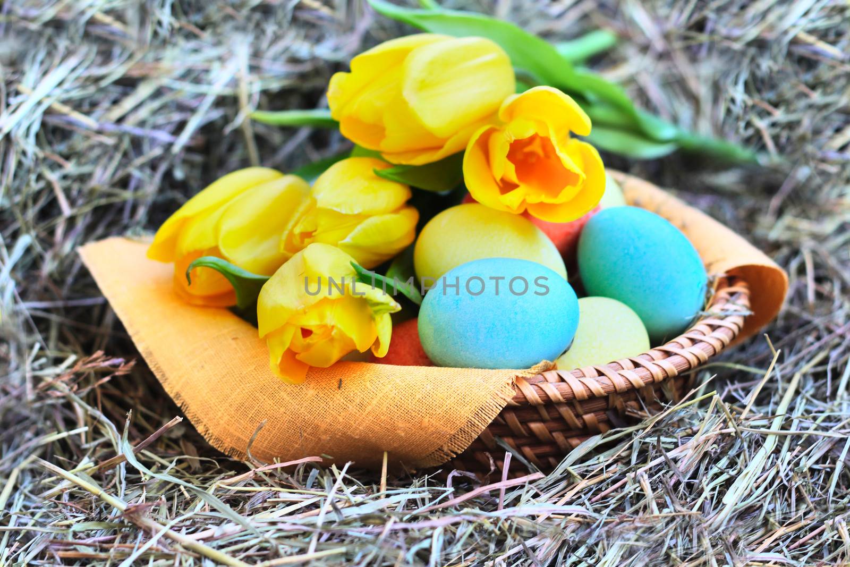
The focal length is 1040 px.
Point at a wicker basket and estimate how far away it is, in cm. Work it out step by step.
Location: (604, 391)
Endpoints: (457, 467), (747, 312)
Span in the image = sqrt((747 - 457)^2 + (467 - 312)^2) = 329 px
True span: about 11.9 cm
Distance = focal length * true span / span in the image = 1040 * 11.9 / 329 = 37.6 cm
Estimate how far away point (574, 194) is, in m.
0.390
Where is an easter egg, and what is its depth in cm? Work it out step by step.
Location: (497, 315)
Endpoints: (419, 324), (577, 307)
Span in the image = sqrt((577 - 419)^2 + (324 - 307)^2) = 159 px
True span: about 5.7 cm
Distance = focal length * true span / span in the image = 1040 * 5.7 / 159 = 37.3 cm
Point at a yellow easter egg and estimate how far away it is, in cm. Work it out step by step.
Location: (479, 240)
Endpoints: (416, 242), (551, 240)
Span in the image = sqrt((551 - 416)^2 + (242 - 240)^2) = 135 px
True span: about 5.3 cm
Distance = focal length * true span / span in the image = 1040 * 5.3 / 135 = 40.8 cm
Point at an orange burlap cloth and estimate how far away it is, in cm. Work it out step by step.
Location: (345, 390)
Endpoints: (161, 380), (773, 314)
Span in the image = sqrt((773 - 161)^2 + (380 - 314)^2) = 616 px
True span: about 22.9 cm
Distance = focal length * true span / span in the image = 1040 * 22.9 / 616 = 38.7 cm
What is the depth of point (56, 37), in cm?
53.0
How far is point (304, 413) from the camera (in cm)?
37.6
